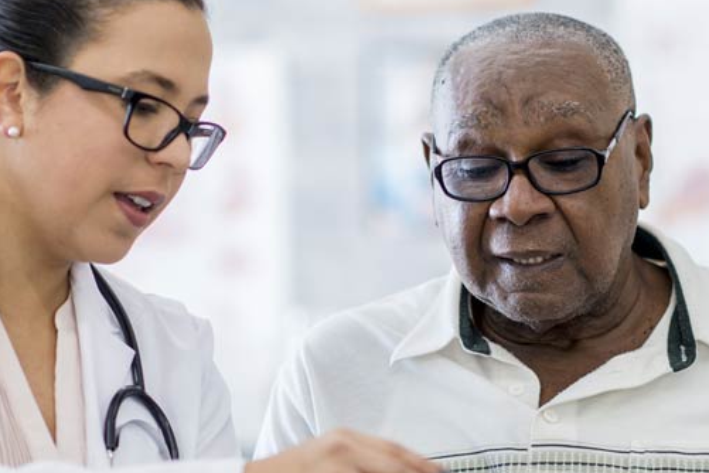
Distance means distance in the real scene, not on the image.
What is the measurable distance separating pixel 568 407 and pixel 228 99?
200 centimetres

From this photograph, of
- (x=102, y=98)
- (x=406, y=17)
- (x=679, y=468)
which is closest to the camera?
(x=102, y=98)

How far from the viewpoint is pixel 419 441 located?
5.84 ft

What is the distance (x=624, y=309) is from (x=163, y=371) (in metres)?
0.60

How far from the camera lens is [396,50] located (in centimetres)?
352

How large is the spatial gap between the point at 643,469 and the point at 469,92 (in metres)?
0.50

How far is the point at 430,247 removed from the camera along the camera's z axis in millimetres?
3532

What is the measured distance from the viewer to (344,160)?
3.55 meters

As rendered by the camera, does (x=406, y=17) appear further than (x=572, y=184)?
Yes

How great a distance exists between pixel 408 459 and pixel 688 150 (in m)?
2.35

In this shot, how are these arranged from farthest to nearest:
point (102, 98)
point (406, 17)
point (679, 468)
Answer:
point (406, 17) → point (679, 468) → point (102, 98)

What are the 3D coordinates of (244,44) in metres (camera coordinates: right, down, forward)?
(-0.28, -0.49, 3.57)

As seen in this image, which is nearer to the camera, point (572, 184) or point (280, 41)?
point (572, 184)

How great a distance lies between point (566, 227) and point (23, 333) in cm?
65

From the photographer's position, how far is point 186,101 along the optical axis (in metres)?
1.46

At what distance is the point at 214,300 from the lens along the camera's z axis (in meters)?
3.57

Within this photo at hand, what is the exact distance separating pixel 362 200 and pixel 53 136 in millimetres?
2147

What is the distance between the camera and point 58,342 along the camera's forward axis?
5.03 ft

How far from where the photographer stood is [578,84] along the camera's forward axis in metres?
1.72

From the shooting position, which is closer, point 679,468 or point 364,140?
point 679,468

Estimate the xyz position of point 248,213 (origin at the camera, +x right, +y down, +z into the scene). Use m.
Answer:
(-0.27, -0.06, 3.56)

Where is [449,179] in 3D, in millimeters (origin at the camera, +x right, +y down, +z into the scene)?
(116, -70, 1739)

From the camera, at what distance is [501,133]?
171 cm
